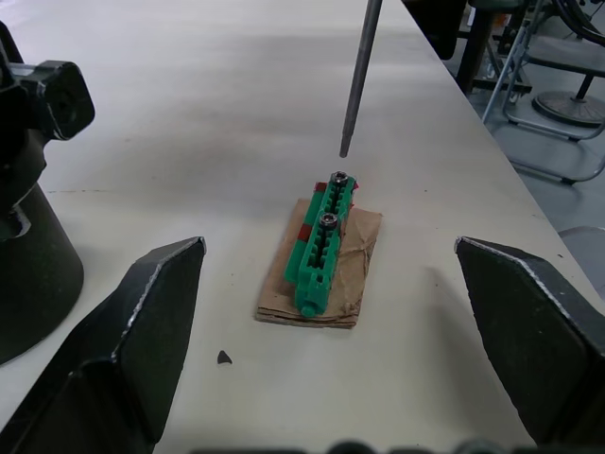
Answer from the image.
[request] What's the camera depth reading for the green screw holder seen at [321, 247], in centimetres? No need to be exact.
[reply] 11
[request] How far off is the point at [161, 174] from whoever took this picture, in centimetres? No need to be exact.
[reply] 15
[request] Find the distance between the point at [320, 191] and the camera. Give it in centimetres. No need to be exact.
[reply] 13
